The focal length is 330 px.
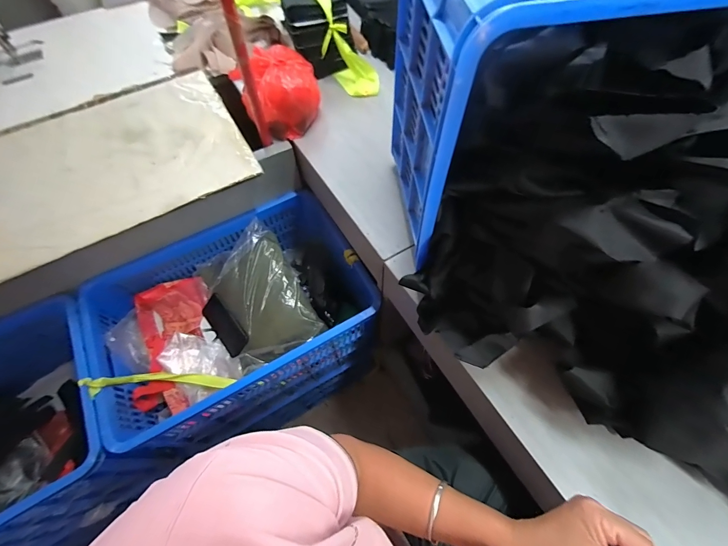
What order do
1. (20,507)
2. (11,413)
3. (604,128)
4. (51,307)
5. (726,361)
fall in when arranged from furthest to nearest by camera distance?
(11,413)
(51,307)
(20,507)
(726,361)
(604,128)

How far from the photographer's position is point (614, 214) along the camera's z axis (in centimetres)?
32.3

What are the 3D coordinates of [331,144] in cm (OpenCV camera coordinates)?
(-7.9, -30.7, 79.8)

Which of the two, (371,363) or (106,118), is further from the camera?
(371,363)

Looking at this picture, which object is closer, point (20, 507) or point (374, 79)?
point (20, 507)

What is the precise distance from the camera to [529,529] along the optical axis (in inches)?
12.85

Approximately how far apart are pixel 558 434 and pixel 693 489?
172 mm

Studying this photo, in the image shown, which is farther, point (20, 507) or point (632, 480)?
point (20, 507)

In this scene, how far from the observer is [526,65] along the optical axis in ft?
1.062

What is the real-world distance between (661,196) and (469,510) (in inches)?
14.89

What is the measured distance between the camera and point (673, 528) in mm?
428

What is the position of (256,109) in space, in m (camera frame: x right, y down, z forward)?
(-0.221, -0.336, 0.683)

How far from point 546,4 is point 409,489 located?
48.4cm

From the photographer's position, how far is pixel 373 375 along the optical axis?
119.1cm

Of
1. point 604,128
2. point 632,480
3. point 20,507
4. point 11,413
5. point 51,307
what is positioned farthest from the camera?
point 11,413

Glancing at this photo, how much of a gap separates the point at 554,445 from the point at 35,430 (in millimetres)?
1177

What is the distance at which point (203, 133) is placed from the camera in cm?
79.4

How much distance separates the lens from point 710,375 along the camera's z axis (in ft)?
1.111

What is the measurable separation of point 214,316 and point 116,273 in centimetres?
23.9

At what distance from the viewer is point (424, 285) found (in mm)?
504

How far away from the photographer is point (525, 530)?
32.7 cm

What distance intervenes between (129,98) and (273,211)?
0.468 m

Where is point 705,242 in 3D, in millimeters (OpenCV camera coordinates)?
(306, -27, 298)
